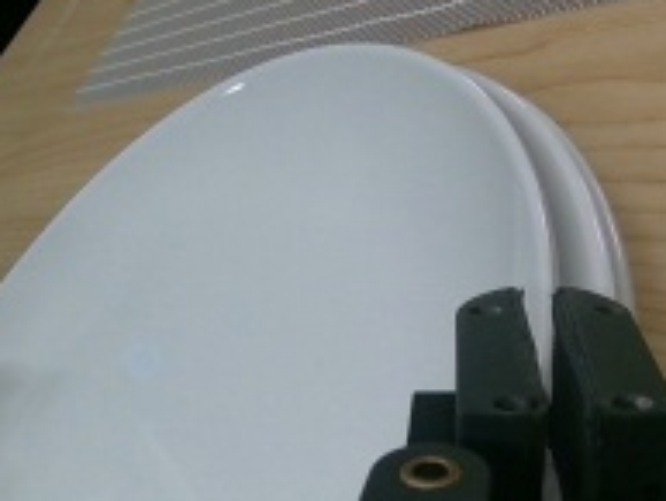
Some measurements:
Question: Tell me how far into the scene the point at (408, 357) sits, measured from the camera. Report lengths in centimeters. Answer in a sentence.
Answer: Looking through the camera, the point at (408, 357) is about 15.7 cm away.

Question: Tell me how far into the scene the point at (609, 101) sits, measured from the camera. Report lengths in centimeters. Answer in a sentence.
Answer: Looking through the camera, the point at (609, 101) is about 17.1 cm away.

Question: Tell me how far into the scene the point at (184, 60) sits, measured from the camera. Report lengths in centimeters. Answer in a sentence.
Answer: Looking through the camera, the point at (184, 60) is about 35.9 cm away.

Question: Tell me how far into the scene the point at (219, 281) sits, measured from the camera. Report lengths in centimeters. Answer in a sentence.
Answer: Looking through the camera, the point at (219, 281) is about 21.5 cm away.

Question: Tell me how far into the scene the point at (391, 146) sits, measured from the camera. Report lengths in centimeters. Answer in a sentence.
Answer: Looking through the camera, the point at (391, 146) is about 18.0 cm away.

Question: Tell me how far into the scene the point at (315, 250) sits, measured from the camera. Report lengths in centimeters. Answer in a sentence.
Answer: Looking through the camera, the point at (315, 250) is about 19.4 cm away.

